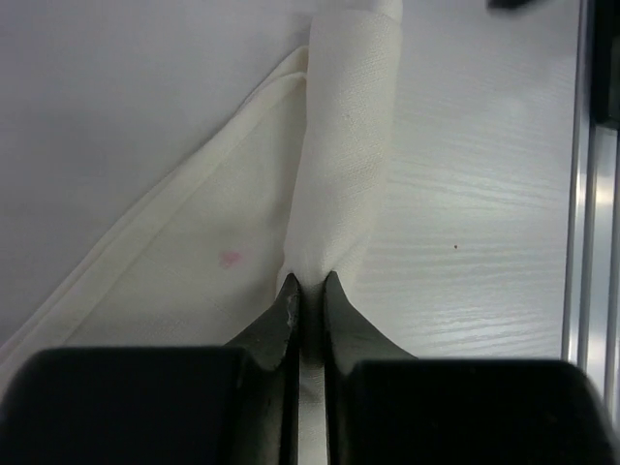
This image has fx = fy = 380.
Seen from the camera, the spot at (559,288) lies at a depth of 9 inches.
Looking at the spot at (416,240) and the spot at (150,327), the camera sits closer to the spot at (150,327).
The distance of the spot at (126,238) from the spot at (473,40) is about 8 inches.
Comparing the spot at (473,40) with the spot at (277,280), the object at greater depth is the spot at (473,40).
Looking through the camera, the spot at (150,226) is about 6 inches away.
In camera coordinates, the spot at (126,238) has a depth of 5 inches.
